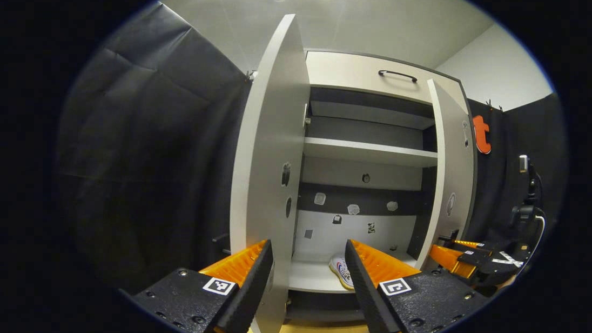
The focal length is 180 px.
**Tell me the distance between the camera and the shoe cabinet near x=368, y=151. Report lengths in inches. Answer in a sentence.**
The depth of the shoe cabinet near x=368, y=151 is 16.2 inches.

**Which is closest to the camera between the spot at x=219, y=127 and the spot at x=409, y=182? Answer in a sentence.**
Comparing the spot at x=219, y=127 with the spot at x=409, y=182, the nearer to the camera is the spot at x=409, y=182.

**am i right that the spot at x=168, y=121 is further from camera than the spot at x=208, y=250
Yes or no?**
No

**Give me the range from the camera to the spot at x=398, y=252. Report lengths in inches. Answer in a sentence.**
The camera is separated from the spot at x=398, y=252 by 23.6 inches.

